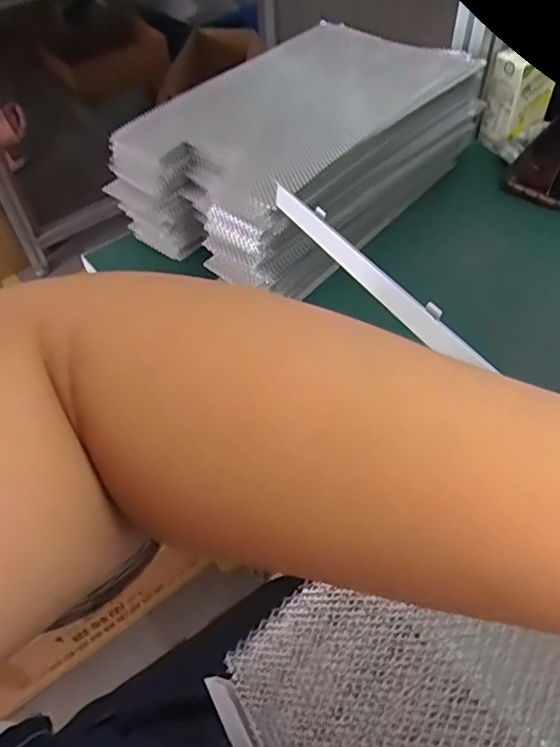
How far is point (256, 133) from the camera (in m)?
0.561
